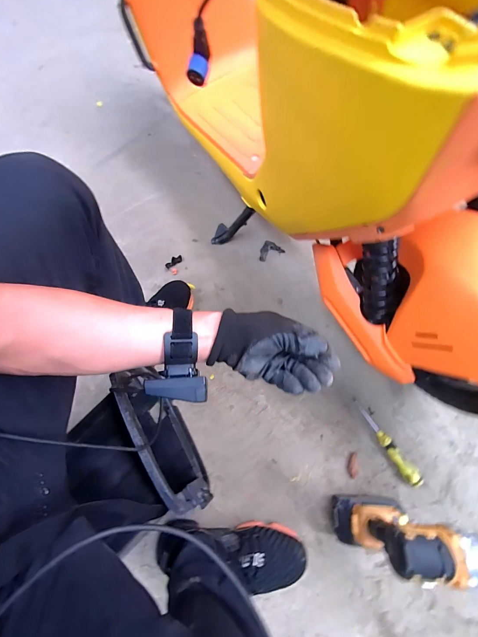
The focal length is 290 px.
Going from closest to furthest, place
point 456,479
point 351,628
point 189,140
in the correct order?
point 351,628, point 456,479, point 189,140

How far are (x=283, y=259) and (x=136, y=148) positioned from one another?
0.692 m

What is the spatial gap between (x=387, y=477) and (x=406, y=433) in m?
0.108

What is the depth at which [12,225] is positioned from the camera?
0.959 feet

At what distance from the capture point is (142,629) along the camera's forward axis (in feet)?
0.762

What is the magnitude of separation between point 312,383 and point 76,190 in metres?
0.337

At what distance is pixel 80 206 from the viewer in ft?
1.073

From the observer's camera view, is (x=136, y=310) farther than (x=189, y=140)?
No

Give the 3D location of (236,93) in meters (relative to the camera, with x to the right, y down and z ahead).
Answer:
(-0.006, -0.582, 0.760)

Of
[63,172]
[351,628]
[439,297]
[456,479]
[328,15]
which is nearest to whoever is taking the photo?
[328,15]

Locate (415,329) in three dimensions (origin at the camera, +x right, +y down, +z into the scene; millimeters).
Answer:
(267, 16, 428)

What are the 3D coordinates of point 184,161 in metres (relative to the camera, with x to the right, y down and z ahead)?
(-0.191, -0.556, 1.036)

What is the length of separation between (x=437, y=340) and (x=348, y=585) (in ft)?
1.623

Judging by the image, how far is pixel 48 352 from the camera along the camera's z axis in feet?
0.877

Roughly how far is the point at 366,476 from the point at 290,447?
0.169 m

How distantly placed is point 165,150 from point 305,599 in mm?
1296

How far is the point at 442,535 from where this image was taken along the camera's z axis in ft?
1.171

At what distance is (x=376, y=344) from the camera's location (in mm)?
513

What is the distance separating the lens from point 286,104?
412 mm

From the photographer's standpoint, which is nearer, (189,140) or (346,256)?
(346,256)

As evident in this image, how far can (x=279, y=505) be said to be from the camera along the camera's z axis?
579mm

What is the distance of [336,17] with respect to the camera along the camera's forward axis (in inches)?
9.77

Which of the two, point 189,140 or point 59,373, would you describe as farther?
point 189,140
